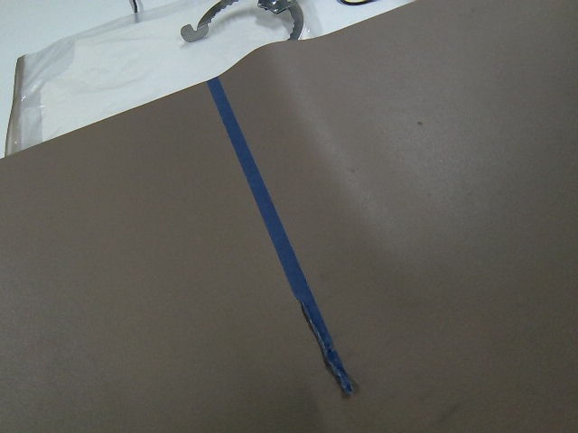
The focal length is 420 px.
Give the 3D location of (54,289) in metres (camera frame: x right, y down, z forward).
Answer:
(-0.153, 0.046, 0.273)

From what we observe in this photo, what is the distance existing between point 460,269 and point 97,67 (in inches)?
19.20

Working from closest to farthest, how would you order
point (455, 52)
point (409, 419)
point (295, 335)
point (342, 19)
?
point (409, 419), point (295, 335), point (455, 52), point (342, 19)

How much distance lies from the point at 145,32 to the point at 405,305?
1.618ft

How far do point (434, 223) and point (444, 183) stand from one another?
0.030 metres

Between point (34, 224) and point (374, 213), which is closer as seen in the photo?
point (374, 213)

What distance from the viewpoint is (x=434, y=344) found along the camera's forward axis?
0.224 m

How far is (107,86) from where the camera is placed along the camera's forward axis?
0.501 m

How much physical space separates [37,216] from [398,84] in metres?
0.281

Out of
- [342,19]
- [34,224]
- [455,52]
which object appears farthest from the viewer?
[342,19]

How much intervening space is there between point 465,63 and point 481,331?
0.200 m

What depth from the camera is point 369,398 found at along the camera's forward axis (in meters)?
0.216

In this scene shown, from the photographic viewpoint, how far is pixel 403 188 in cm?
27.1

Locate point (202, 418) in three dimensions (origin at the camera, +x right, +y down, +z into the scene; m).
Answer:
(-0.046, 0.106, 0.223)

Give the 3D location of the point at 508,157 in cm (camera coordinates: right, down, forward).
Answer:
(14.1, -4.0, 27.1)

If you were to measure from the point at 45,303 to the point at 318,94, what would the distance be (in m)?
0.238

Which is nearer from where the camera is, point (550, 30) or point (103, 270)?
point (103, 270)

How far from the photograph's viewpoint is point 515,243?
24.3 cm

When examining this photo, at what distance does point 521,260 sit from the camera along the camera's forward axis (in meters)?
0.238

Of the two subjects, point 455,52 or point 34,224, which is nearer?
point 34,224

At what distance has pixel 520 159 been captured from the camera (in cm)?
26.9

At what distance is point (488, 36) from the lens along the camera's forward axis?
0.323 m

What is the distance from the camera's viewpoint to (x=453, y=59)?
0.317m
